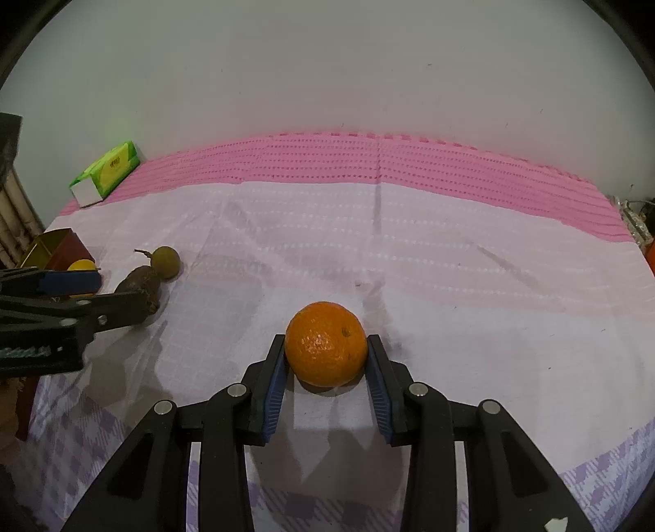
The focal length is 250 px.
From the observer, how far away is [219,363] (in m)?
0.12

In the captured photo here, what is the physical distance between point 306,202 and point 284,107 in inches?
8.14

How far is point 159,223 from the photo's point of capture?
0.22 meters

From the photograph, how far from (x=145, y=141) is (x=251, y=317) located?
462mm

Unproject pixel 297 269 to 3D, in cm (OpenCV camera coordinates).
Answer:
(-1.8, -0.5, 16.4)

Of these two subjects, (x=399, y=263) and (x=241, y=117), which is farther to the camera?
(x=241, y=117)

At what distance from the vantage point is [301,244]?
0.18m

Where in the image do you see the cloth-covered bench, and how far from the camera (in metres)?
(410,261), 0.163 metres

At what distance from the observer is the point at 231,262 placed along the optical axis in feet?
0.56

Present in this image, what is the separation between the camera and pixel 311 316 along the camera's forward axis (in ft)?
0.35

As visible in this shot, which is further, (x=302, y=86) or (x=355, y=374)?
(x=302, y=86)

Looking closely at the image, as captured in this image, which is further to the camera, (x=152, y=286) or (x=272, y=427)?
(x=152, y=286)

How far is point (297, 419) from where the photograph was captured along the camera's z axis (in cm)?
10.3

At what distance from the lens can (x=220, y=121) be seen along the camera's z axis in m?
0.32

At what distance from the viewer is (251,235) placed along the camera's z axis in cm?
18.9

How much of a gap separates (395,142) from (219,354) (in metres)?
0.32

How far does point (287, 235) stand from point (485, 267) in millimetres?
149

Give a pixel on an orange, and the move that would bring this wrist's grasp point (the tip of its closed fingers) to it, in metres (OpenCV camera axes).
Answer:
[326,343], offset (-0.001, -0.010, -0.031)

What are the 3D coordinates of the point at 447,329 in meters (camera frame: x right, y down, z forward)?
(0.069, 0.029, 0.128)
